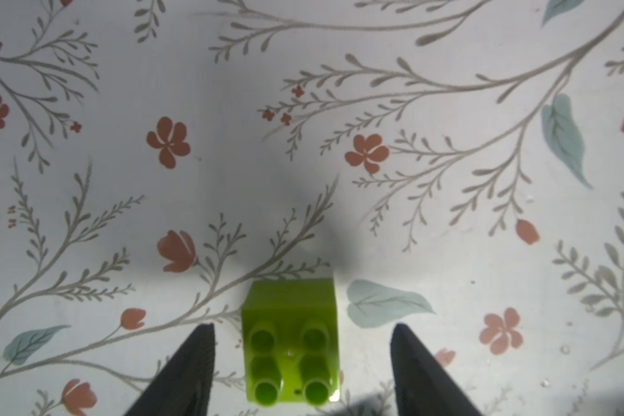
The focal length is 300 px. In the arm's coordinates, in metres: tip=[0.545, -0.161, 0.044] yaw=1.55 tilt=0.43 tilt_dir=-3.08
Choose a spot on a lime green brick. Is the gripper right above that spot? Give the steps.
Lime green brick: pixel (289, 309)
Going straight down, the gripper lands at: (299, 335)
Offset right in the image ≈ -0.004 m
Offset up in the image ≈ 0.007 m
Image right, in the arm's axes = (cos(yaw), sin(yaw)) = (cos(1.55), sin(1.55)) = (0.021, 1.000)
Image up, in the arm's axes = (-sin(yaw), cos(yaw)) = (-1.000, 0.021)
Move = offset right × image right + offset up × image up = -0.004 × (0.021, 1.000) + 0.007 × (-1.000, 0.021) = (-0.007, -0.004) m
Target = tip + move = (0.545, -0.161) + (-0.007, -0.004) = (0.538, -0.165) m
Distance to move = √((-0.007)² + (-0.004)²) = 0.008 m
Lined up (within 0.02 m)? 0.008 < 0.02, so yes
